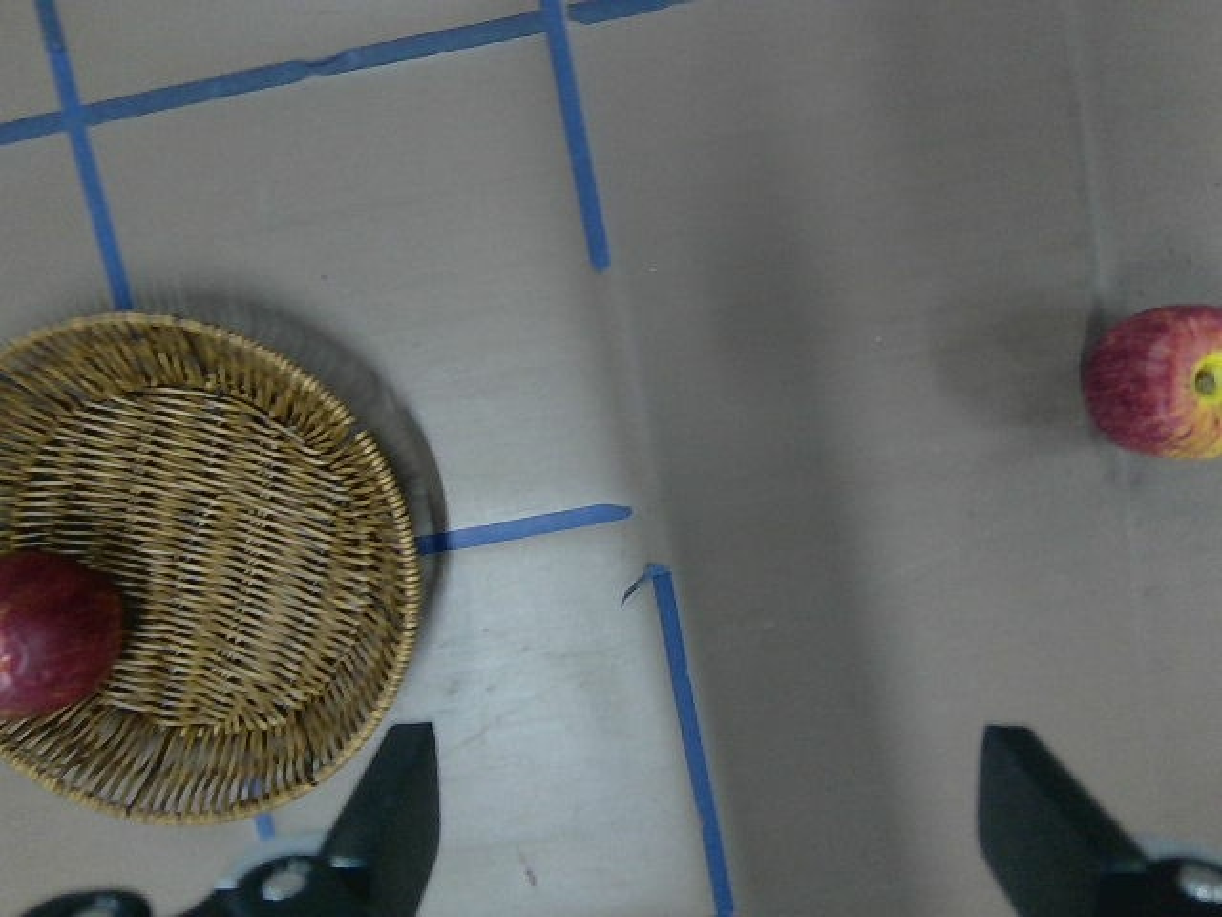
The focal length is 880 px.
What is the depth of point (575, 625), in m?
0.468
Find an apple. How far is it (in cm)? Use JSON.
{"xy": [1152, 377], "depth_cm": 39.7}
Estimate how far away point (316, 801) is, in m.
0.482
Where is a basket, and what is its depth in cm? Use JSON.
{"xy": [176, 457], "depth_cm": 45.2}
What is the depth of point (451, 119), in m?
0.439
